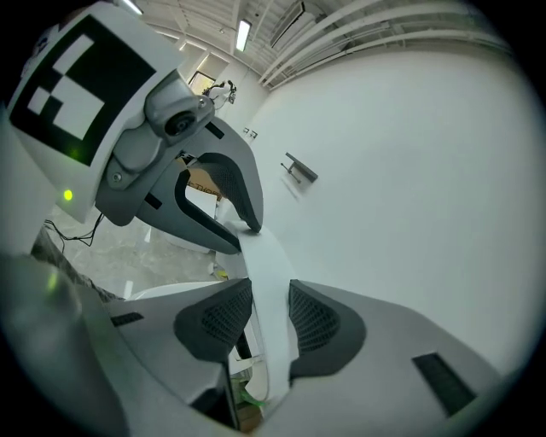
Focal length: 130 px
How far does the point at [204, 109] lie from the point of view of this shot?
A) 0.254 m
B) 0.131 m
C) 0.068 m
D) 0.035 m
C) 0.068 m

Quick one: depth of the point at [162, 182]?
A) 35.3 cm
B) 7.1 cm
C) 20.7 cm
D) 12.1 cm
B) 7.1 cm

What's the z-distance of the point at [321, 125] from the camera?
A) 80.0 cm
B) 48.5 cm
A) 80.0 cm

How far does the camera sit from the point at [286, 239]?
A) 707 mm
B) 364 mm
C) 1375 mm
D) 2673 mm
A) 707 mm

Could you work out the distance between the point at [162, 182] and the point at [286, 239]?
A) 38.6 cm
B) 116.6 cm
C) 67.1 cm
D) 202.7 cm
C) 67.1 cm

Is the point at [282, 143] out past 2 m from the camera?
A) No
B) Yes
A) No

